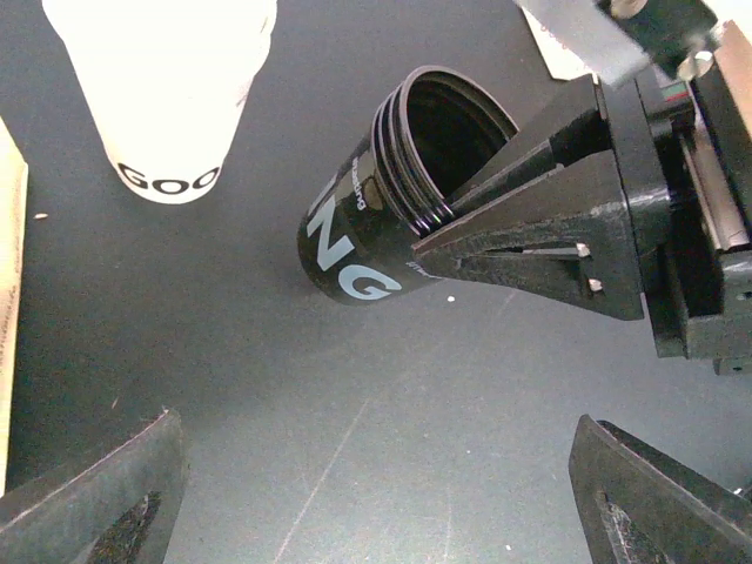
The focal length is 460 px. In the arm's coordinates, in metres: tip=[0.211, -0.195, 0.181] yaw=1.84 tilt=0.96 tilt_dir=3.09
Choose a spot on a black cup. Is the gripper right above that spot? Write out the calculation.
Black cup: at (437, 128)
Going straight down, the gripper lands at: (246, 478)
Error right in the image ≈ 0.053 m
Error up in the image ≈ 0.154 m
Image right, in the arm's axes = (cos(yaw), sin(yaw)) = (cos(1.84), sin(1.84)) = (-0.266, 0.964)
Image up, in the arm's axes = (-sin(yaw), cos(yaw)) = (-0.964, -0.266)
Move = error right · image right + error up · image up = 0.053 · (-0.266, 0.964) + 0.154 · (-0.964, -0.266) = (-0.163, 0.010) m
Goal = tip + move = (0.211, -0.195) + (-0.163, 0.010) = (0.048, -0.185) m
Length of the move = √((-0.163)² + 0.010²) = 0.163 m
Lined up (within 0.02 m)? 0.163 ≥ 0.02, so no
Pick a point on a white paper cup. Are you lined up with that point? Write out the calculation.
White paper cup: at (166, 67)
Going straight down, the gripper lands at: (246, 478)
Error right in the image ≈ -0.067 m
Error up in the image ≈ 0.137 m
Image right, in the arm's axes = (cos(yaw), sin(yaw)) = (cos(1.84), sin(1.84)) = (-0.266, 0.964)
Image up, in the arm's axes = (-sin(yaw), cos(yaw)) = (-0.964, -0.266)
Move = error right · image right + error up · image up = -0.067 · (-0.266, 0.964) + 0.137 · (-0.964, -0.266) = (-0.114, -0.101) m
Goal = tip + move = (0.211, -0.195) + (-0.114, -0.101) = (0.097, -0.296) m
Length of the move = √((-0.114)² + (-0.101)²) = 0.152 m
Lined up (within 0.02 m)? 0.152 ≥ 0.02, so no
